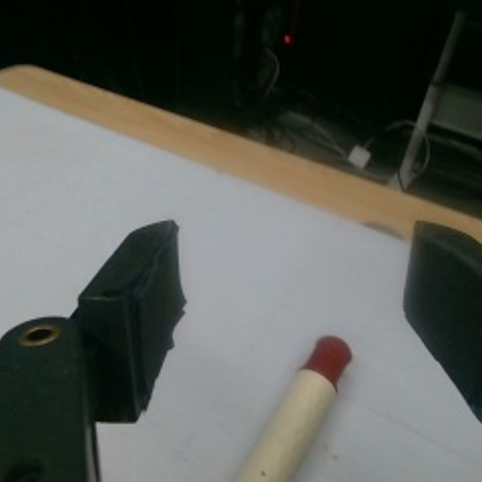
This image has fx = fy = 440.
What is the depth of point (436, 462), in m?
0.22
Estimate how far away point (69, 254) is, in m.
0.31
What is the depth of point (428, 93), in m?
1.41
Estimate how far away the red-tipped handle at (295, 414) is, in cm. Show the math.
Real size ≈ 2.2 cm
Edges: (280, 405), (320, 428)
Apparent size = √((320 − 280)² + (428 − 405)²) = 46 px
Depth = focal length × real size / apparent size = 440 × 2.2 / 46 = 21.0 cm
